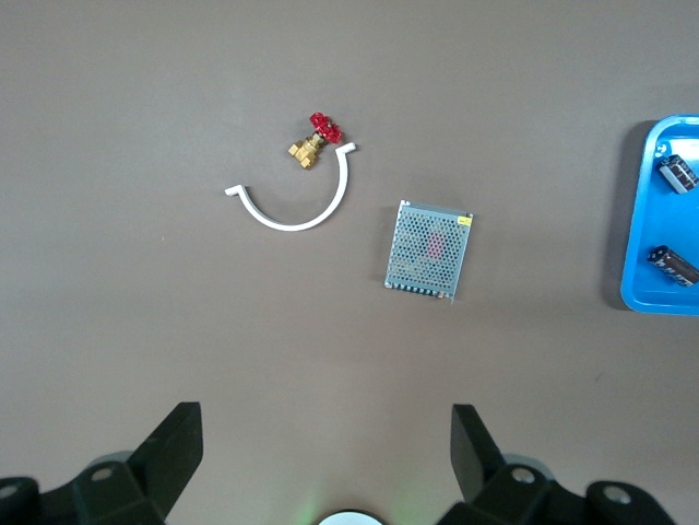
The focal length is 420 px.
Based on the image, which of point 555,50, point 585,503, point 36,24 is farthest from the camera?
point 36,24

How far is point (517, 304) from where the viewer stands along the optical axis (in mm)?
629

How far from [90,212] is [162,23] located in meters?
0.303

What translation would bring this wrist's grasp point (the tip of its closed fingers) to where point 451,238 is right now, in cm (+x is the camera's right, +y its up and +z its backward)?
(14.6, 10.1, -41.7)

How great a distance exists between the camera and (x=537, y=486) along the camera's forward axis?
10.0 centimetres

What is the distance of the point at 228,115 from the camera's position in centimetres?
61.4

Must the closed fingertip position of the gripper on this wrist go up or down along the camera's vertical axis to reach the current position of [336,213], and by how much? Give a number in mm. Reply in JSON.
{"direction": "up", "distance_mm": 141}

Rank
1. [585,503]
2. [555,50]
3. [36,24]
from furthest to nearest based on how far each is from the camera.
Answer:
[36,24] → [555,50] → [585,503]

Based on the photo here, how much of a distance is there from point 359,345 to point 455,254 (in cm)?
20.7

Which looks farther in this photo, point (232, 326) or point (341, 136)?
point (232, 326)

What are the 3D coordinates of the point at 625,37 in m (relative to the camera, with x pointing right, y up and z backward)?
(0.356, 0.300, -0.550)

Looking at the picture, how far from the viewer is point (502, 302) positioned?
63.0cm

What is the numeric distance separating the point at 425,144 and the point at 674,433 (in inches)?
22.93

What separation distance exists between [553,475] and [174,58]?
0.863 meters

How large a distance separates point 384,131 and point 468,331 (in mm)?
321

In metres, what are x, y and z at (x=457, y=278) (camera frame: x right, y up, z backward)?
(0.145, -0.016, -0.591)

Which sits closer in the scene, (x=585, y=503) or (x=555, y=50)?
(x=585, y=503)

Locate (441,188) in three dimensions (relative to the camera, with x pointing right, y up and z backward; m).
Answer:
(0.127, 0.113, -0.607)

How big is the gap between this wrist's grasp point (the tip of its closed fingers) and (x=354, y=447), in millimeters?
584

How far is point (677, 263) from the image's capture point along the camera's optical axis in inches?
22.30

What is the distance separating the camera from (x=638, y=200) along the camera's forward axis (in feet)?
1.832

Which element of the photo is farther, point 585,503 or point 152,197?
point 152,197

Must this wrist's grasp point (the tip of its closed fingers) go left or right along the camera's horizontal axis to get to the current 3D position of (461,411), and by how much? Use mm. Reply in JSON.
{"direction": "right", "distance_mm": 47}

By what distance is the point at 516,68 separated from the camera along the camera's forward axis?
568 mm

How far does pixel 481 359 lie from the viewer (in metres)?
0.650

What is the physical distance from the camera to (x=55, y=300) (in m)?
0.694

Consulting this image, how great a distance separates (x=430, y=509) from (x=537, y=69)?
69.8 cm
